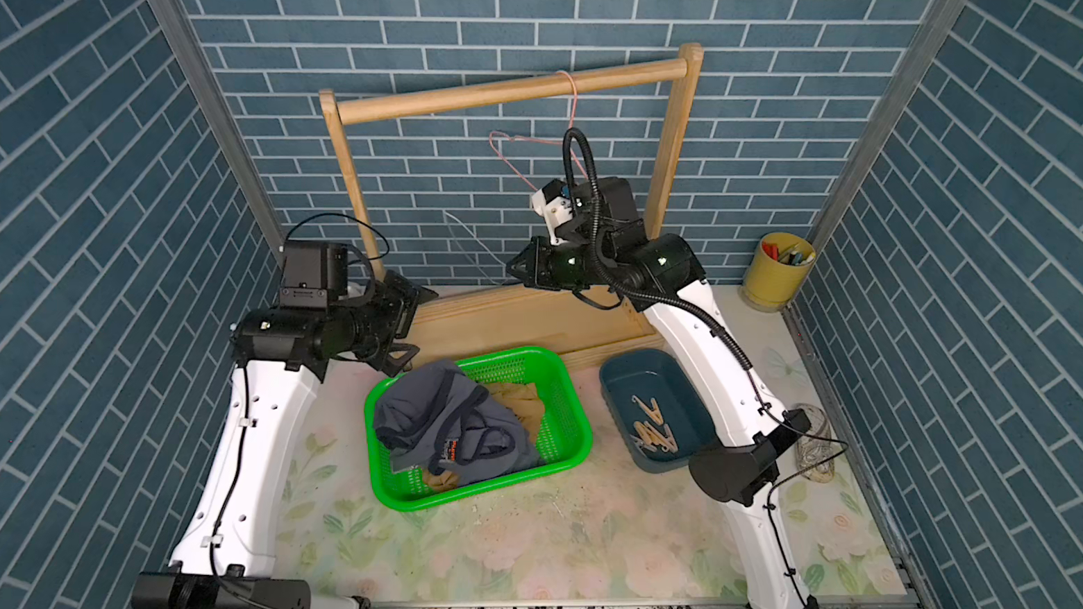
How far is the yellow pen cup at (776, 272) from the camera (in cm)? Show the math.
Edges: (750, 259), (801, 284)
Actual span ≈ 13.1 cm
Span in pixels = √((801 - 750)² + (284 - 259)²) = 57 px
Focal length ≈ 510 px
Distance = focal length · actual span / span in pixels = 510 · 13.1 / 57 = 117.2 cm
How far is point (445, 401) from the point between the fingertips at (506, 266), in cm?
26.3
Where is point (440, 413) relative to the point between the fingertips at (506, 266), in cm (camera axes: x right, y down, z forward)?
-11.2, 23.1, 8.3
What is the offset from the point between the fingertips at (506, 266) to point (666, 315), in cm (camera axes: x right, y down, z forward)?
17.8, 8.1, -21.5
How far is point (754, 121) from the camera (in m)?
0.949
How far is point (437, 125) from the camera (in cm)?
95.6
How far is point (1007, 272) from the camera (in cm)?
70.3
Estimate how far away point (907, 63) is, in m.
0.853
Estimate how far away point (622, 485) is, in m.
0.929
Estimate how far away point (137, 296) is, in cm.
74.0
